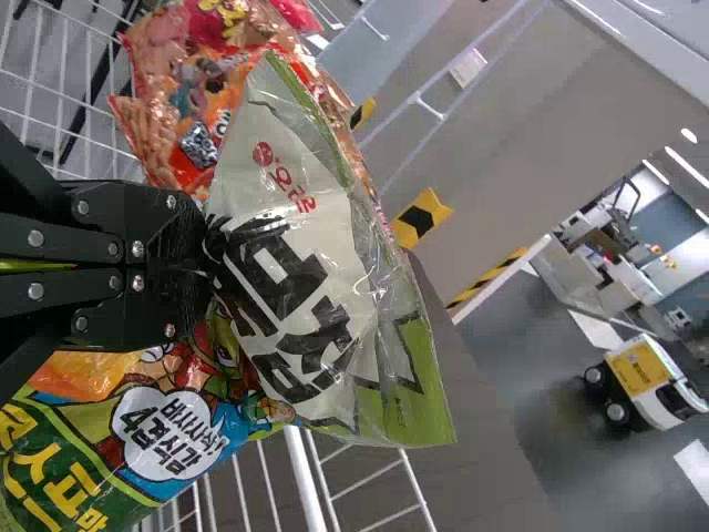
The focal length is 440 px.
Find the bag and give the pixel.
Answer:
[300,255]

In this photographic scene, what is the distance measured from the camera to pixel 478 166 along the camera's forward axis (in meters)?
1.496

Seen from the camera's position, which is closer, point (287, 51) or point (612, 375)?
point (287, 51)

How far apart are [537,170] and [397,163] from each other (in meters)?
0.537

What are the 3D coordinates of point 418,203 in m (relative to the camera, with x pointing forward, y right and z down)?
(1.623, 0.218, -0.223)

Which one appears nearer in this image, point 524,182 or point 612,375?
point 524,182

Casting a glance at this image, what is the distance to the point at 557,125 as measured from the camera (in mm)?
1446

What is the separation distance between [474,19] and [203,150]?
1.578 metres

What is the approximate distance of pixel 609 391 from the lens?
154.20 inches

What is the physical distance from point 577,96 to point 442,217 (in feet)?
1.916

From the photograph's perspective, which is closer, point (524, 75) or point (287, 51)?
point (287, 51)

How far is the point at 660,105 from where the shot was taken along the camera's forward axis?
1506 millimetres

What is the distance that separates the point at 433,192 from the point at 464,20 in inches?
27.37

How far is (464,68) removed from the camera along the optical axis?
5.318 ft

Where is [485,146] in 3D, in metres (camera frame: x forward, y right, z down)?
(1.487, 0.431, -0.399)

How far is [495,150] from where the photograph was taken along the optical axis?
57.39 inches

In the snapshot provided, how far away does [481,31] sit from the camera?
1.599 m

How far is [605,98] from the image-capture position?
140.8 cm
